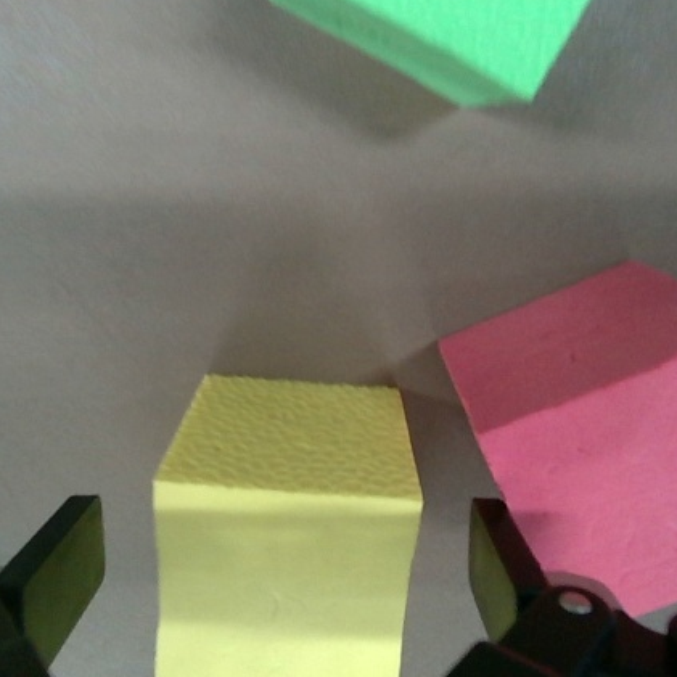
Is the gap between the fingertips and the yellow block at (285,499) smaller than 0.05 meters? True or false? true
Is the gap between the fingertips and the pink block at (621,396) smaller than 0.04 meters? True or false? false
